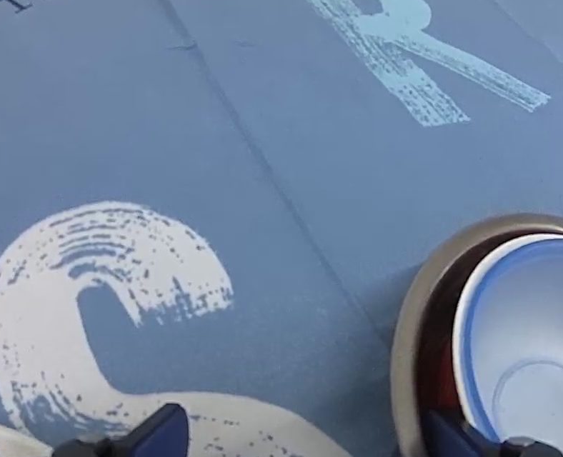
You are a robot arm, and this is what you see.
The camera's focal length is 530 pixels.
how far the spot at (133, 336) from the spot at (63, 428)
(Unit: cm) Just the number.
4

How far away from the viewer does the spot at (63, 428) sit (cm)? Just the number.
17

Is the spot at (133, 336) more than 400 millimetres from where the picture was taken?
no

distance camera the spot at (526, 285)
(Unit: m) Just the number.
0.16

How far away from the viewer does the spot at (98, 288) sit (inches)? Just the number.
8

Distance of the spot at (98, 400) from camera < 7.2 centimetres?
no

